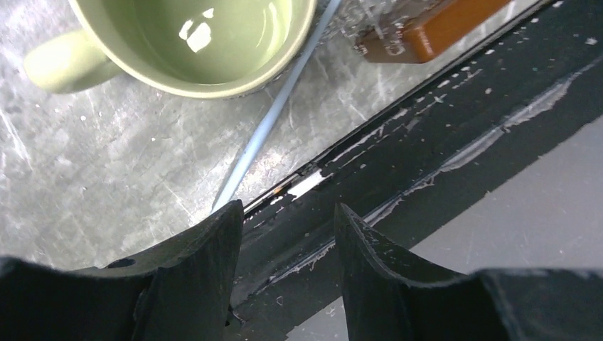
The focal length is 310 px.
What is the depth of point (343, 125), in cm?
23.5
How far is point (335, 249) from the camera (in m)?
0.265
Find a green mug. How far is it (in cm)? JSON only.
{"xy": [206, 49], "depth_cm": 19.9}
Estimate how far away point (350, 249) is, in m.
0.105
